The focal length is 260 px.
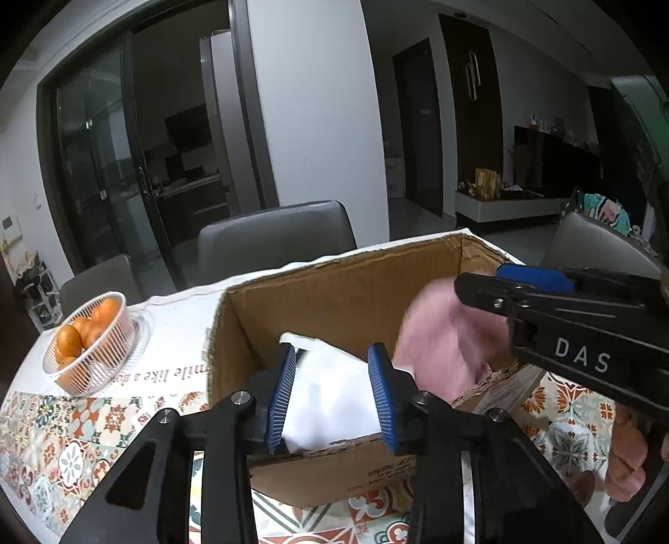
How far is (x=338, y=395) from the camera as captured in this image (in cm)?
16.2

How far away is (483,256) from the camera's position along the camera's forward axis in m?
0.203

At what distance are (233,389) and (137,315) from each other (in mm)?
490

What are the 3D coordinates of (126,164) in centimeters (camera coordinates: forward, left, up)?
(100.5, 117.7, 69.0)

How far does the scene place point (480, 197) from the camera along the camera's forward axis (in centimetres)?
191.5

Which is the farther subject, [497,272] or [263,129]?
[263,129]

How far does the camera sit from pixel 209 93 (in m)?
1.038

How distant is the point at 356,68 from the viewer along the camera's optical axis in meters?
0.940

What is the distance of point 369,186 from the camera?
4.248 feet

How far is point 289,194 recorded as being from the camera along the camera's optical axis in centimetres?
123.6

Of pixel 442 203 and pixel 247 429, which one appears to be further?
pixel 442 203

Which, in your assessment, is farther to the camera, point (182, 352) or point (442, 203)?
point (442, 203)

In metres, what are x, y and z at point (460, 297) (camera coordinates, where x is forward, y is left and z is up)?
(0.133, -0.073, -0.007)

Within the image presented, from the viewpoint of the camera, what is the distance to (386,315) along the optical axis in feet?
0.819

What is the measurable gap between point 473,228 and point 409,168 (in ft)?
4.696

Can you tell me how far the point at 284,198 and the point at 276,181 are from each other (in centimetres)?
9.9

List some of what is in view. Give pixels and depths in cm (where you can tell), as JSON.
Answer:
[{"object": "pink towel", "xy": [439, 347]}, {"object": "open cardboard box", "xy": [335, 289], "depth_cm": 21.9}, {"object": "white cloth", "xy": [335, 398], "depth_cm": 16.2}]

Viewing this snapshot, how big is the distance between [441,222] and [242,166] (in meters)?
2.095
